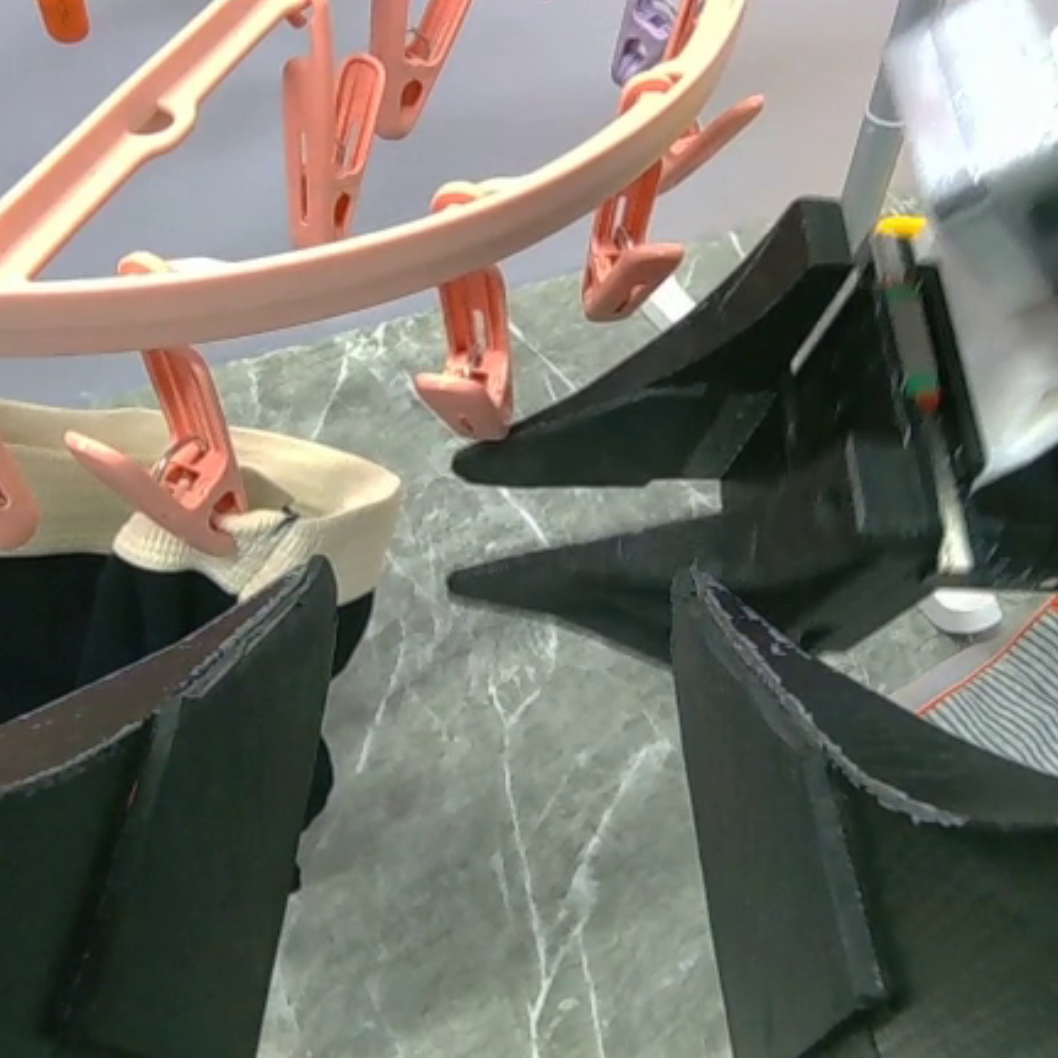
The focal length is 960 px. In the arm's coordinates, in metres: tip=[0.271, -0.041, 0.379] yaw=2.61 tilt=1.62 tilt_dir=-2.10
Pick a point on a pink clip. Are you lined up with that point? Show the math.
Pink clip: pixel (190, 492)
Spot straight below the gripper: below the image
Offset right in the image ≈ -0.068 m
Offset up in the image ≈ 0.047 m
Image right, in the arm's axes = (cos(yaw), sin(yaw)) = (cos(2.61), sin(2.61)) = (-0.862, 0.507)
Image up, in the arm's axes = (-sin(yaw), cos(yaw)) = (-0.507, -0.862)
Move = offset right · image right + offset up · image up = -0.068 · (-0.862, 0.507) + 0.047 · (-0.507, -0.862) = (0.035, -0.075) m
New position = tip + move = (0.271, -0.041) + (0.035, -0.075) = (0.306, -0.116) m
Length of the move = √(0.035² + (-0.075)²) = 0.083 m
Lined up (within 0.02 m)? 0.083 ≥ 0.02, so no
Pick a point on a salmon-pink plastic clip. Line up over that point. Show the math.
Salmon-pink plastic clip: pixel (413, 57)
Spot straight below the gripper: below the image
Offset right in the image ≈ -0.037 m
Offset up in the image ≈ 0.219 m
Image right, in the arm's axes = (cos(yaw), sin(yaw)) = (cos(2.61), sin(2.61)) = (-0.862, 0.507)
Image up, in the arm's axes = (-sin(yaw), cos(yaw)) = (-0.507, -0.862)
Move = offset right · image right + offset up · image up = -0.037 · (-0.862, 0.507) + 0.219 · (-0.507, -0.862) = (-0.079, -0.208) m
New position = tip + move = (0.271, -0.041) + (-0.079, -0.208) = (0.192, -0.249) m
Length of the move = √((-0.079)² + (-0.208)²) = 0.222 m
Lined up already (within 0.02 m)? 0.222 ≥ 0.02, so no
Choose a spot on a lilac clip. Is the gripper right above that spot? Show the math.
Lilac clip: pixel (649, 13)
Spot straight below the gripper: below the image
Offset right in the image ≈ 0.040 m
Offset up in the image ≈ 0.243 m
Image right, in the arm's axes = (cos(yaw), sin(yaw)) = (cos(2.61), sin(2.61)) = (-0.862, 0.507)
Image up, in the arm's axes = (-sin(yaw), cos(yaw)) = (-0.507, -0.862)
Move = offset right · image right + offset up · image up = 0.040 · (-0.862, 0.507) + 0.243 · (-0.507, -0.862) = (-0.158, -0.189) m
New position = tip + move = (0.271, -0.041) + (-0.158, -0.189) = (0.113, -0.230) m
Length of the move = √((-0.158)² + (-0.189)²) = 0.246 m
Lined up (within 0.02 m)? 0.246 ≥ 0.02, so no
